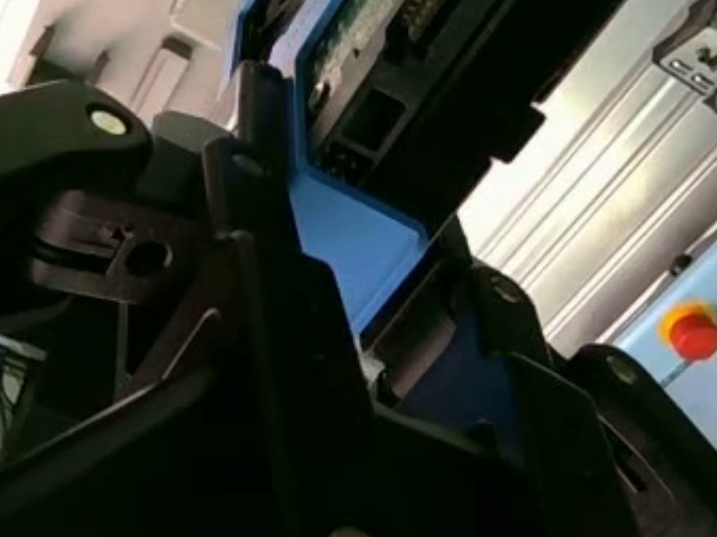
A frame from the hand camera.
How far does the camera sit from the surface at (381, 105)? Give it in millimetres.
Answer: Around 131 millimetres.
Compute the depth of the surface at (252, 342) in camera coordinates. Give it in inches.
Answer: It's roughly 3.4 inches from the lens.
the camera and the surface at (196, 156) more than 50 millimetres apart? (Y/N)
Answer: Y
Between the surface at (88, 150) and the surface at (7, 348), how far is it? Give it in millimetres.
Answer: roughly 1400 millimetres
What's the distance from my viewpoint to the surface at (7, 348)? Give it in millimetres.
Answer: Its depth is about 1373 millimetres.
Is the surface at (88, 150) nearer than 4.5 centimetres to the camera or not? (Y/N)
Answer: N
